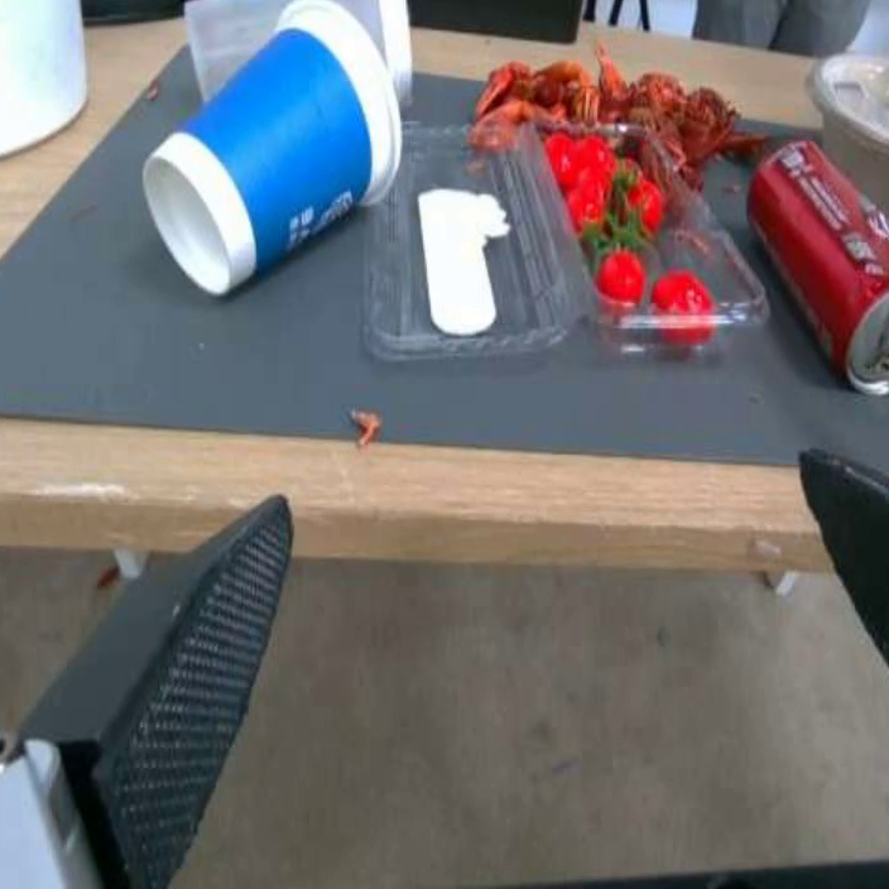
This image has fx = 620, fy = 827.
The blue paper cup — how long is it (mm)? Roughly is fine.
133
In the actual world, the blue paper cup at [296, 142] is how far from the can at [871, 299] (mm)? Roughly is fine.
295
